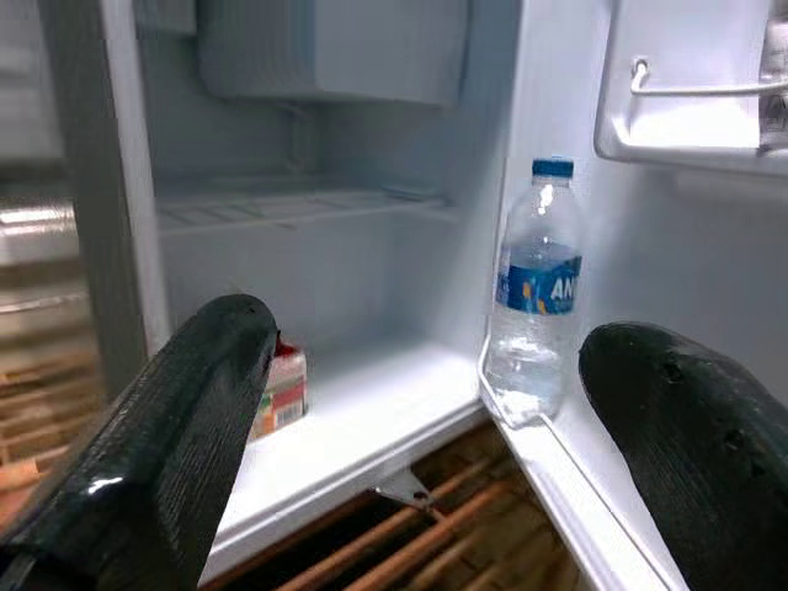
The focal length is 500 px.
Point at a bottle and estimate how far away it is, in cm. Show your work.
Location: (530, 363)
Edge pixels: (521, 426), (556, 159)
Size in the image = √((556 − 521)² + (426 − 159)²) = 269 px
Physical size ≈ 23.7 cm
Depth = focal length × physical size / size in the image = 500 × 23.7 / 269 = 44.1 cm
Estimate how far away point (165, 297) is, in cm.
27.6
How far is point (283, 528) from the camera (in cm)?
37.0
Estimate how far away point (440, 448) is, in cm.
48.6
